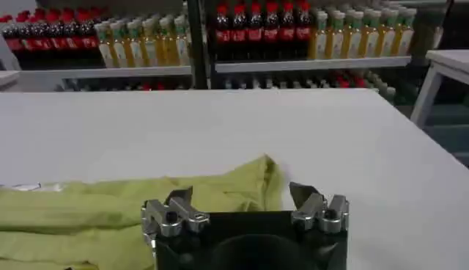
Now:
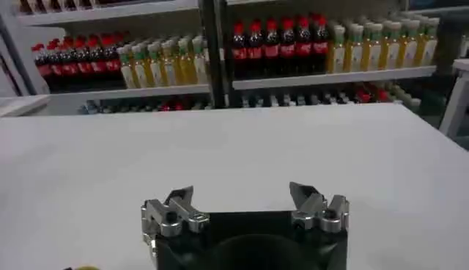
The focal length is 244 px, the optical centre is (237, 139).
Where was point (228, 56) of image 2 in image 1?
[211, 38]
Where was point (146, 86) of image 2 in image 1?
[126, 66]
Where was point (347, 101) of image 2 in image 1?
[328, 87]
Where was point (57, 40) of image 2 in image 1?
[28, 12]
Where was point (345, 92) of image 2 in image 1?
[326, 79]
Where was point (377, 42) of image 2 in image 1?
[357, 30]
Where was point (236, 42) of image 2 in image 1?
[219, 24]
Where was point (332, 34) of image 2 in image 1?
[315, 20]
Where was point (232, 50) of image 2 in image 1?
[215, 32]
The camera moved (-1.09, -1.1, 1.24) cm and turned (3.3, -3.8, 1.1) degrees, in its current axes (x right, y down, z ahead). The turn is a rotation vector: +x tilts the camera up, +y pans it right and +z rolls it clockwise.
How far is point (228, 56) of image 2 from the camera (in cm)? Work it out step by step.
In image 1: (211, 38)
Lens distortion: small
Corrected for the turn = (211, 38) rotated by (-3.3, 3.8, -1.1) degrees = (226, 55)
Shift in x = 226 - 228 = -2 px, too small to triangulate
Depth: about 112.1 cm
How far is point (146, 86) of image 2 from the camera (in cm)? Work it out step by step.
In image 1: (126, 66)
Lens distortion: small
Corrected for the turn = (126, 66) rotated by (-3.3, 3.8, -1.1) degrees = (145, 85)
Shift in x = 145 - 146 = -1 px, too small to triangulate
Depth: about 118.5 cm
